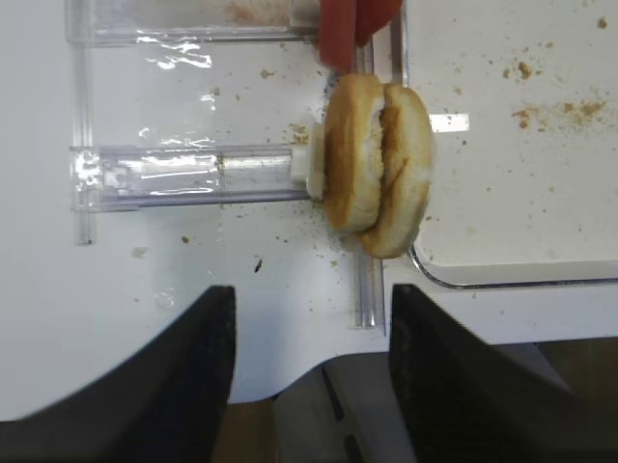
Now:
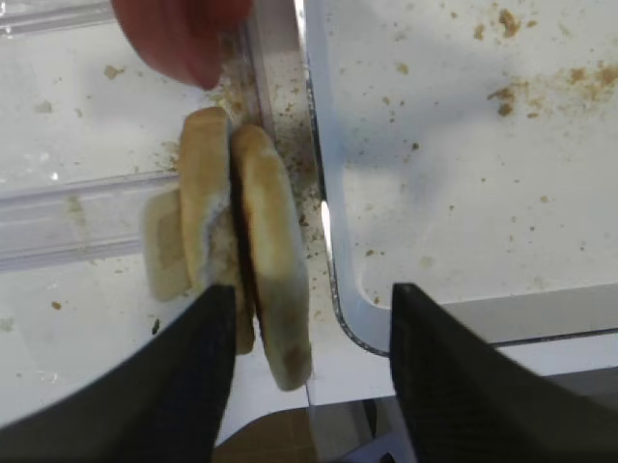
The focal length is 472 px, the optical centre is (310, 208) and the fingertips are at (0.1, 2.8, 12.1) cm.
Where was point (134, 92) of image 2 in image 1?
[278, 88]
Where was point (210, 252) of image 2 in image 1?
[371, 131]
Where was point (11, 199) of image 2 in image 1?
[174, 152]
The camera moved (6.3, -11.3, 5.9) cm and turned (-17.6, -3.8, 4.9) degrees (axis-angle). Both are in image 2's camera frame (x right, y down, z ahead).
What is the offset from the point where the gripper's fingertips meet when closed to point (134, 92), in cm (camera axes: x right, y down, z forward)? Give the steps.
In image 1: (278, 88)
Lens distortion: small
Without the rotation = (278, 88) rotated by (17.6, 3.8, -4.9) degrees = (289, -82)
Disparity in y = -82 − 92 = -174 px
Pixels from centre = -82 − 208 = -290 px
Depth = (focal length × move down − pixels from centre × move ahead) / disparity = (472 × (-11.3) − (-290) × 5.9) / (-174) = (-5333.6 − (-1711)) / (-174) = -3622.6 / (-174) = 20.8 cm
Right of the camera = (x − centre x) × depth / focal length = (134 − 310) × 20.8 / 472 = -7.8 cm
Down from the camera = (y − centre y) × depth / focal length = (92 − 208) × 20.8 / 472 = -5.1 cm
Offset = (right, down, depth) − fingertips = (-7.8, -5.1, 20.8) − (0.1, 2.8, 12.1) = (-7.9, -7.9, 8.7) cm
Between the fingers? no
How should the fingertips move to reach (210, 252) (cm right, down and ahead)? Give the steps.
In image 1: (371, 131)
Lens distortion: small
Without the rotation = (371, 131) rotated by (17.6, 3.8, -4.9) degrees = (397, -40)
Disparity in y = -40 − 252 = -292 px
Pixels from centre = -40 − 208 = -248 px
Depth = (focal length × move down − pixels from centre × move ahead) / disparity = (472 × (-11.3) − (-248) × 5.9) / (-292) = (-5333.6 − (-1463.2)) / (-292) = -3870.4 / (-292) = 13.3 cm
Right of the camera = (x − centre x) × depth / focal length = (210 − 310) × 13.3 / 472 = -2.8 cm
Down from the camera = (y − centre y) × depth / focal length = (252 − 208) × 13.3 / 472 = 1.2 cm
Offset = (right, down, depth) − fingertips = (-2.8, 1.2, 13.3) − (0.1, 2.8, 12.1) = (-2.9, -1.6, 1.2) cm
Between the fingers? no
